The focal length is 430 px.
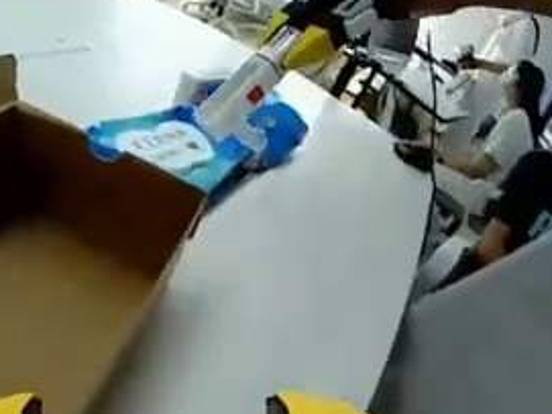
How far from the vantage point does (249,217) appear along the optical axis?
1.431 ft

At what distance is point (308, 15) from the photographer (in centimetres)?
38.5

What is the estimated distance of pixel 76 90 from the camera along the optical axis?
0.477m

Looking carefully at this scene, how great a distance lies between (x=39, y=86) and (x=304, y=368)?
0.431 meters

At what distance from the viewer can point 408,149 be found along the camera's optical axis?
81.9 centimetres

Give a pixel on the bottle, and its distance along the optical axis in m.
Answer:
(235, 102), 0.363 m

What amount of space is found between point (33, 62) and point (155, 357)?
0.445 m

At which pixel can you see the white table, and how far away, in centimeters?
(286, 276), 39.4 centimeters

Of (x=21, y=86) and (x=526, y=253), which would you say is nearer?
(x=526, y=253)

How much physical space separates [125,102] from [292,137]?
0.218 metres

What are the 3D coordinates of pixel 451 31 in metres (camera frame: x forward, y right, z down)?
(3.695, 1.794, -1.633)

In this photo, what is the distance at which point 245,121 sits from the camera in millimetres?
488

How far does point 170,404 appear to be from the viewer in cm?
24.4

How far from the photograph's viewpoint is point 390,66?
999 mm

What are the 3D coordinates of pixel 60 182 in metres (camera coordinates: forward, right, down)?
(0.279, -0.153, -0.018)

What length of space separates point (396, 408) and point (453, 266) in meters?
0.647

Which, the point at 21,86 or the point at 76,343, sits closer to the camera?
the point at 76,343

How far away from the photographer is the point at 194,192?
269 mm

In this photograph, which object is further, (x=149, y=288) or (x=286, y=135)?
(x=286, y=135)

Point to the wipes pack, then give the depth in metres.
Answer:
(163, 143), 0.407 metres
